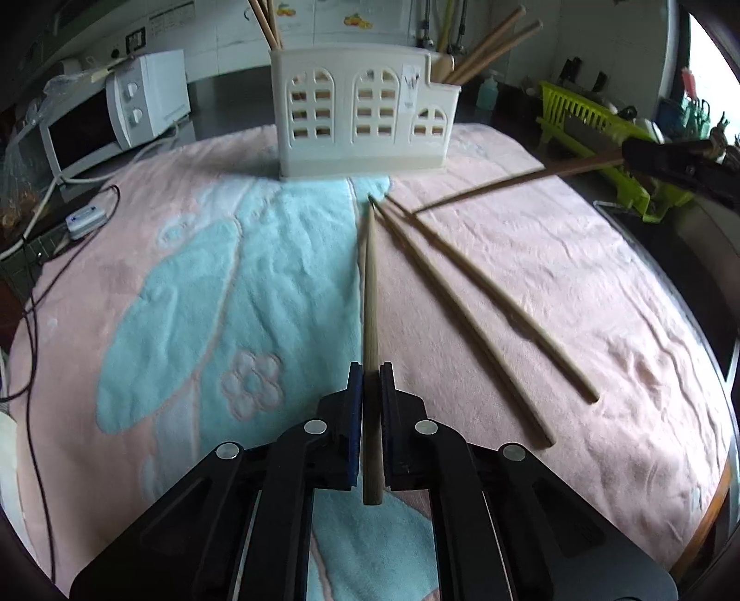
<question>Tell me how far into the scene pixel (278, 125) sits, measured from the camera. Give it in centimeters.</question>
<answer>Pixel (278, 125) sits 23 centimeters from the camera.</answer>
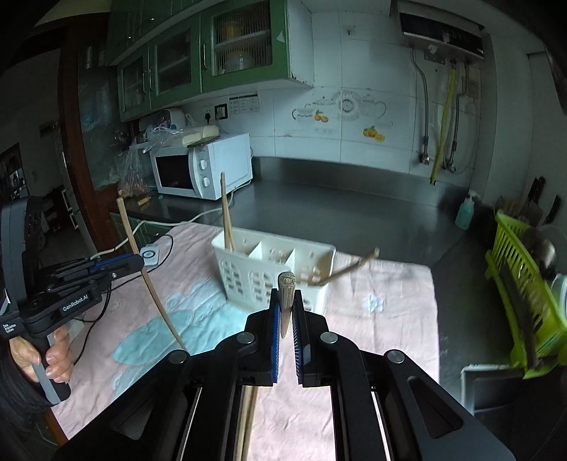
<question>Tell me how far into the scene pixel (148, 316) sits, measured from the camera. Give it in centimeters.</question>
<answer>Pixel (148, 316) sits 38 centimeters from the camera.</answer>
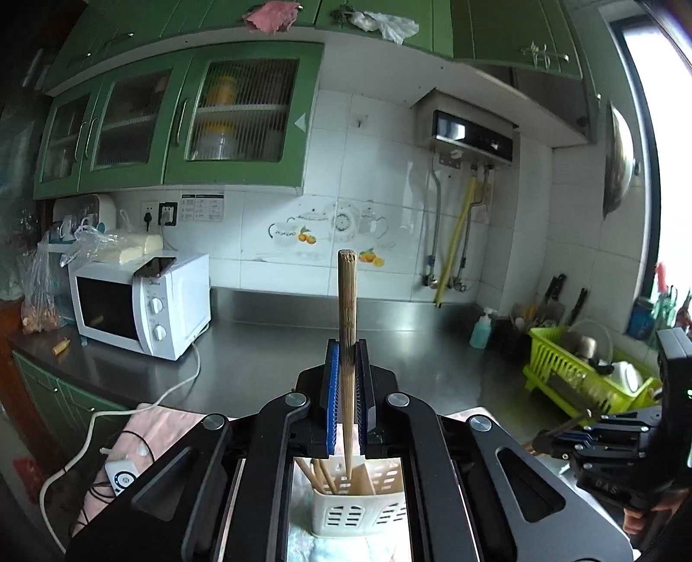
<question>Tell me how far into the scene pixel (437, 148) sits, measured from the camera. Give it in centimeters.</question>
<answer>Pixel (437, 148) sits 83 centimeters from the camera.</answer>
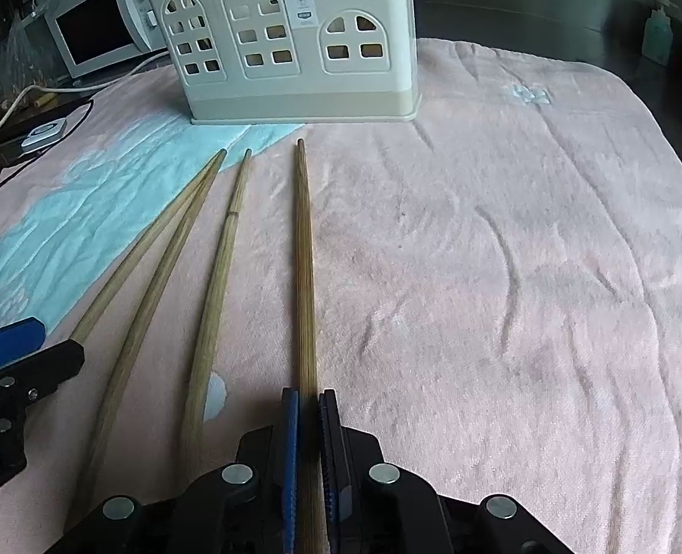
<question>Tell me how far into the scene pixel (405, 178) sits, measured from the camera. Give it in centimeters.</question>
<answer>Pixel (405, 178) sits 20 centimeters from the camera.</answer>
